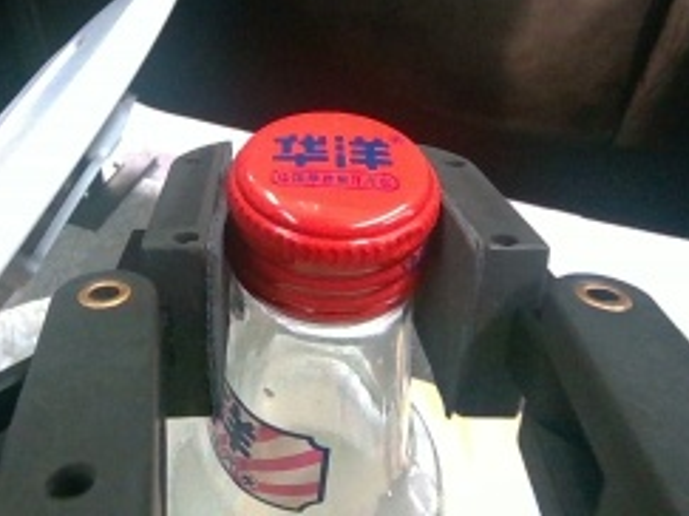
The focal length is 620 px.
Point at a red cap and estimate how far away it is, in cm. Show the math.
Location: (333, 188)
Opposite edges: (233, 216), (435, 216)
Span in pixels = 435 - 233 = 202 px
True span ~ 2.8 cm
Distance = focal length * true span / span in pixels = 620 * 2.8 / 202 = 8.6 cm
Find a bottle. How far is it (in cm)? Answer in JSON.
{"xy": [313, 443], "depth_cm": 9.4}
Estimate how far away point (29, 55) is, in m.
1.328
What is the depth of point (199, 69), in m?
1.387
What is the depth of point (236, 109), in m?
1.410
